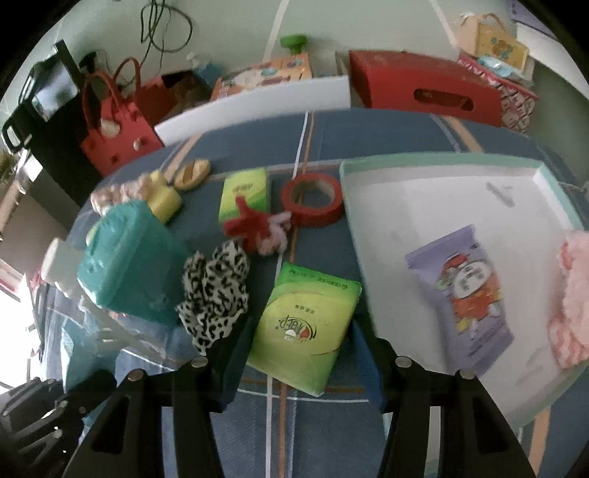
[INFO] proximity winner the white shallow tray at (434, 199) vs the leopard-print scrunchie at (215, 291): the leopard-print scrunchie
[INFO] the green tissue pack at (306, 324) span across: 5 centimeters
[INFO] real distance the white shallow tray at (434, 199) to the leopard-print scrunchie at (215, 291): 20 centimeters
